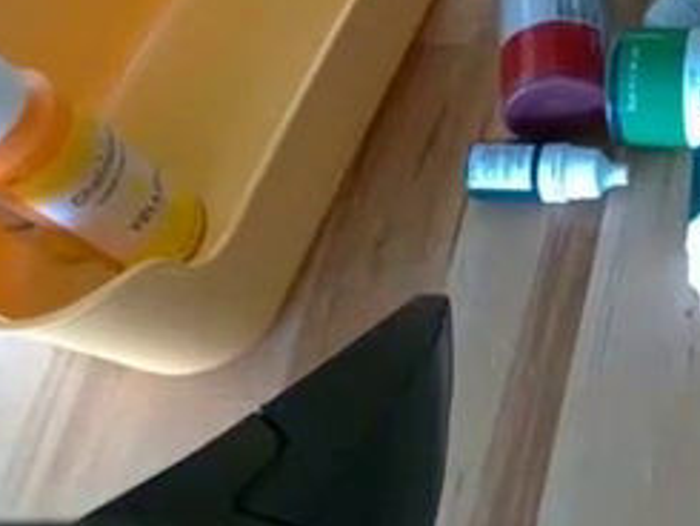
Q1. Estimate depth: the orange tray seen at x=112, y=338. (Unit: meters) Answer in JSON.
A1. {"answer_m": 0.264}

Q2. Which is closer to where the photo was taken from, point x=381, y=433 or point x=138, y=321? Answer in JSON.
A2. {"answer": "point x=381, y=433"}

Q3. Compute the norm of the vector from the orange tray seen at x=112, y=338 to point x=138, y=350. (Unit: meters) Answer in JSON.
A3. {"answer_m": 0.014}

